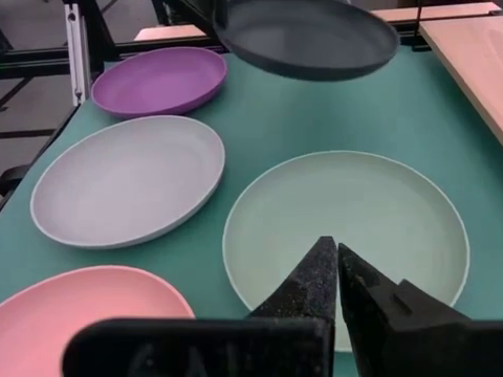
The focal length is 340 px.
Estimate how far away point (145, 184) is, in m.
0.356
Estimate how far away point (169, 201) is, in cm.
33.8
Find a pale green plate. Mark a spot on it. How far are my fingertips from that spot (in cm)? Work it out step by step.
Where the fingertips would meet: pixel (331, 248), depth ≈ 10.9 cm
Pale green plate: pixel (381, 214), depth ≈ 31.3 cm
Forward = object depth - fingertip depth = 31.3 - 10.9 = 20.4 cm
Right of the fingertips ≈ 6.6 cm
Down from the fingertips ≈ 0.3 cm
Straight-line distance = √(forward² + right² + down²) = √(20.4² + 6.6² + 0.3²) = 21.4 cm
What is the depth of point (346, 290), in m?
0.087
